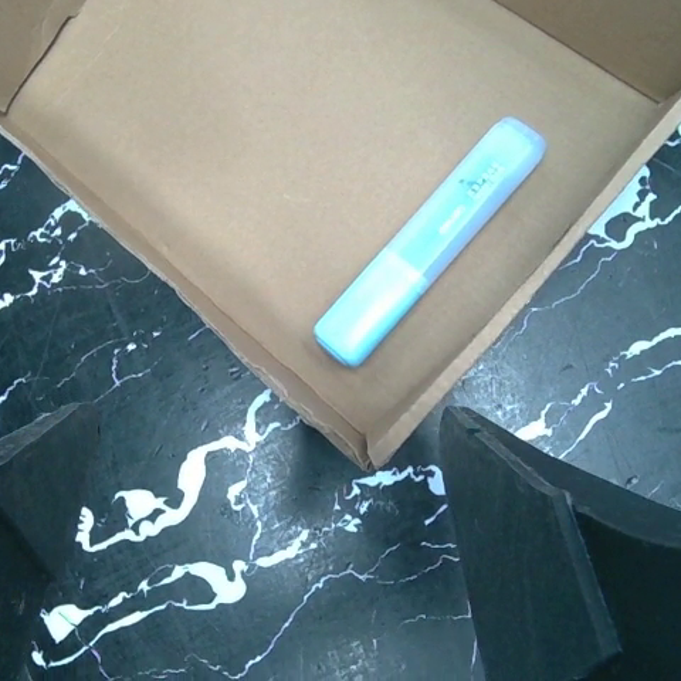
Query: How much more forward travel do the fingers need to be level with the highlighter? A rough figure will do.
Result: 10 centimetres
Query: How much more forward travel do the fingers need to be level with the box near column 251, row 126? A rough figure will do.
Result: 17 centimetres
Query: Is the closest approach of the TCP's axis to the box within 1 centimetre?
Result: nope
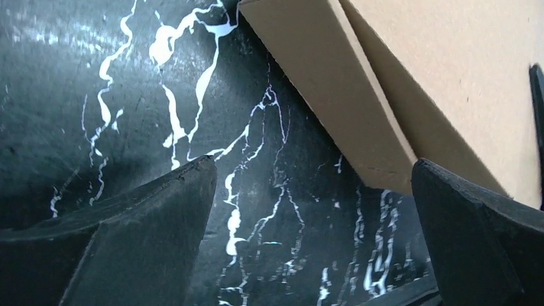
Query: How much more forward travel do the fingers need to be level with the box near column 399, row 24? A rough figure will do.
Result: 6 centimetres
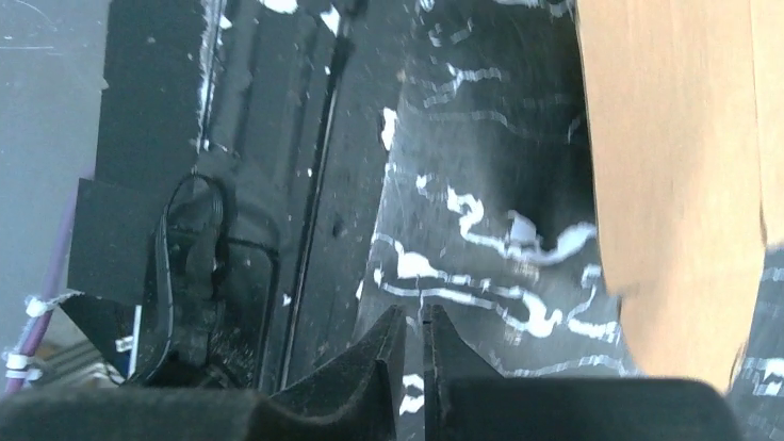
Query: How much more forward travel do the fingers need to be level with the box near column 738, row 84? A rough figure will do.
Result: 5 centimetres
